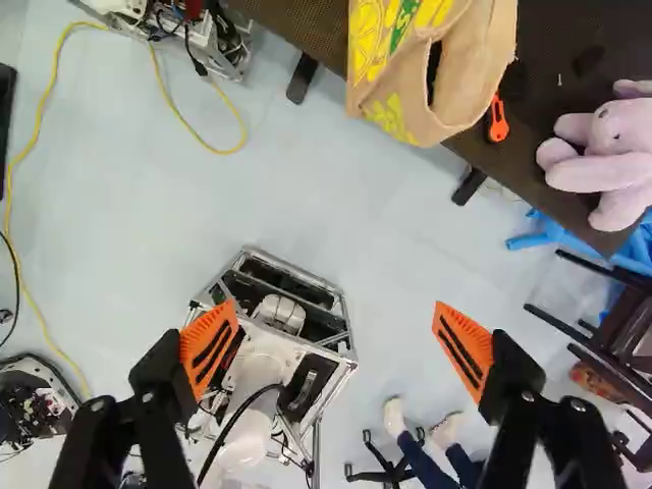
the surface at (339, 115) distance to camera: 103 centimetres.
the surface at (487, 75) camera depth: 23 centimetres.
distance camera to the surface at (340, 431): 167 centimetres.
